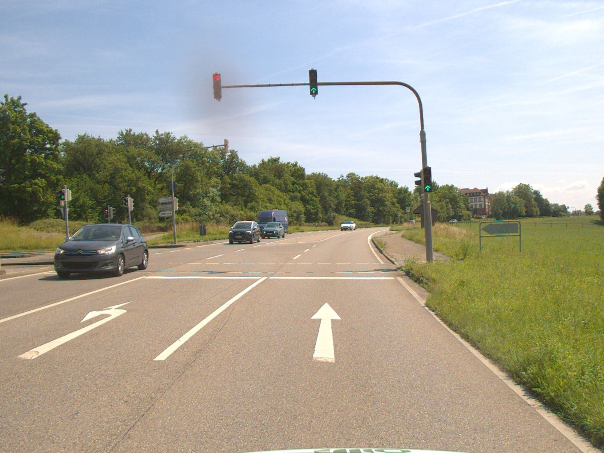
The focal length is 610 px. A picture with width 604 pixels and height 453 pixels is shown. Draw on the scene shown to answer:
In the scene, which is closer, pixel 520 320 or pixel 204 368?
pixel 204 368

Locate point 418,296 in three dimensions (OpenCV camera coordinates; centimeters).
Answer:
(242, 139, 1254)

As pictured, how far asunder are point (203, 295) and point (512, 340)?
7437mm

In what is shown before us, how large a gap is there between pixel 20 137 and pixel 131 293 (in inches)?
2250

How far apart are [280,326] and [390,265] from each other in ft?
41.5

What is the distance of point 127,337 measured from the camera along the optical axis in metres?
8.25

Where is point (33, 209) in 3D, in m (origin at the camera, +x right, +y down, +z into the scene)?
(-26.95, -1.66, 62.66)

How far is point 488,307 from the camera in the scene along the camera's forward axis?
30.8 feet

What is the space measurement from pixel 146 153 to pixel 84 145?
983 centimetres

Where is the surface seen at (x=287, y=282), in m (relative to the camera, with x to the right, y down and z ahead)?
(-0.36, 1.35, 15.57)

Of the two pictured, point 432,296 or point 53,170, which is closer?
point 432,296

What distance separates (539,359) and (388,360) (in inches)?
66.7

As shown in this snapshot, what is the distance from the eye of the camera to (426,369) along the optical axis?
644 cm

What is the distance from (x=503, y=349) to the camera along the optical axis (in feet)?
22.6

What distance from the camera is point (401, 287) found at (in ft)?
46.9

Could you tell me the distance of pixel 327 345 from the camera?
7.60 m

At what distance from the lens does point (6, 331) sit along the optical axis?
884 centimetres

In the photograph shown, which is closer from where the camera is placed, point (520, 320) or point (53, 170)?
point (520, 320)

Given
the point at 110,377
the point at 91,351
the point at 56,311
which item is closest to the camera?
the point at 110,377

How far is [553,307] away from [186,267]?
1443 cm

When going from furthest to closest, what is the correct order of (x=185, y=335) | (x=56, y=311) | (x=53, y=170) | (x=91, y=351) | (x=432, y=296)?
1. (x=53, y=170)
2. (x=432, y=296)
3. (x=56, y=311)
4. (x=185, y=335)
5. (x=91, y=351)

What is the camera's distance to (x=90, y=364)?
670 centimetres

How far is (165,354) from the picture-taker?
7.17 metres
